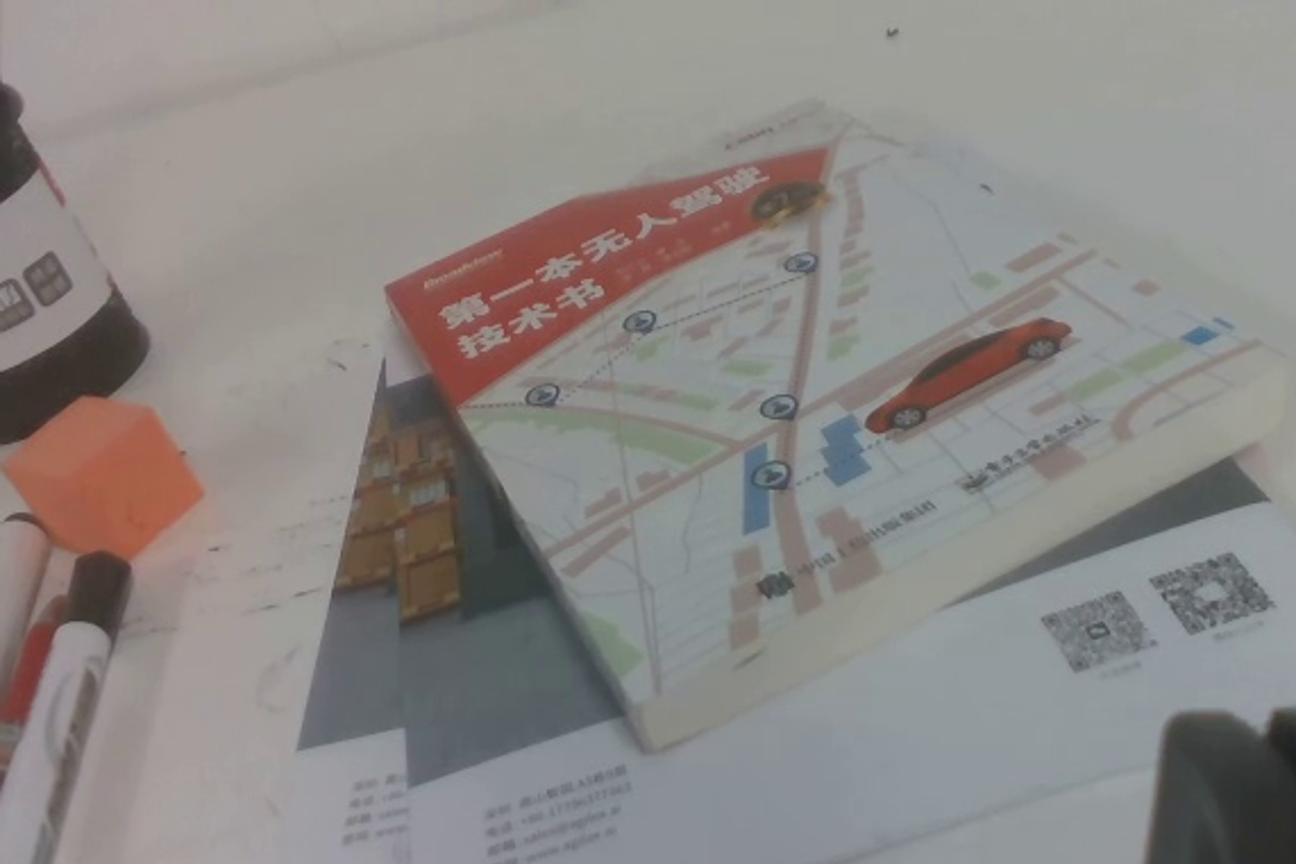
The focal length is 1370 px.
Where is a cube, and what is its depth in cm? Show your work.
Position in the image: (103, 477)
Endpoints: (56, 415), (153, 538)
Size in the image = sqrt((153 - 56)**2 + (538 - 415)**2) = 157 px
Actual size ~ 4.8 cm
Depth = focal length * actual size / size in the image = 1370 * 4.8 / 157 = 41.9 cm
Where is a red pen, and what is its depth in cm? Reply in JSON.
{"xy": [37, 645], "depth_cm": 39.8}
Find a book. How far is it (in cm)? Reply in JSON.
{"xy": [784, 391], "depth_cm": 39.3}
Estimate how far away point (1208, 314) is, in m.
0.374
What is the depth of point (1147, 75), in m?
0.565
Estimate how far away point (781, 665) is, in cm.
31.7
